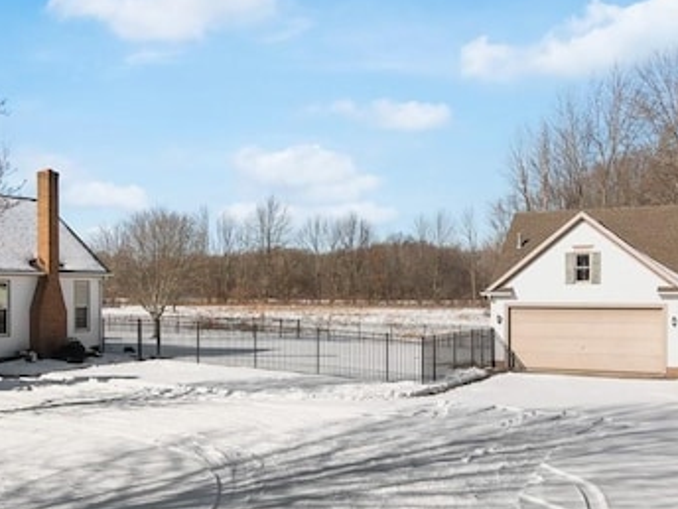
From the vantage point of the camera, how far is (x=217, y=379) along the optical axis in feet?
67.0

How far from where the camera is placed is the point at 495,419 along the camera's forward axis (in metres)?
15.3

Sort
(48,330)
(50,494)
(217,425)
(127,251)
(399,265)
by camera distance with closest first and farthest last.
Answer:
(50,494), (217,425), (48,330), (127,251), (399,265)

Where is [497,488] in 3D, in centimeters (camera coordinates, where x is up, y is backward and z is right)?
(-280, -946, 187)

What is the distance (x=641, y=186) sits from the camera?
4954 cm

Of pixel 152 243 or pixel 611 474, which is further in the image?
pixel 152 243

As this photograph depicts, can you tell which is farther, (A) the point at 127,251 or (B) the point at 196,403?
(A) the point at 127,251

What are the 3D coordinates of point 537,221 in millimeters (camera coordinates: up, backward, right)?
(1169, -29963, 7242)

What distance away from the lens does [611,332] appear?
82.0 ft

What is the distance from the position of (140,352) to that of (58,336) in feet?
10.1

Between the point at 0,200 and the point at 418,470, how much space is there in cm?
1915

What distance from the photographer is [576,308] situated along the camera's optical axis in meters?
25.4

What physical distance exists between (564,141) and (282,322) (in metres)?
23.2

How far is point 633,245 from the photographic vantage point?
26.6 meters

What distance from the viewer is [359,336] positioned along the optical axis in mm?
37015

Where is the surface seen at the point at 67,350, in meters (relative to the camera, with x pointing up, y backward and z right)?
(-3.06, -23.84, -8.68)

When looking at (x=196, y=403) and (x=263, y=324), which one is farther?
(x=263, y=324)

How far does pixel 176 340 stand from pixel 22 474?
27503 millimetres

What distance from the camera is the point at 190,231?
67.3 meters

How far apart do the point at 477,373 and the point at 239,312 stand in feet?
115

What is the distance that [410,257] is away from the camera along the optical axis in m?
79.9

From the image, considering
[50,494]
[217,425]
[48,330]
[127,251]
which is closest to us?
[50,494]

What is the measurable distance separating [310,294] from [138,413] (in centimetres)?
6208
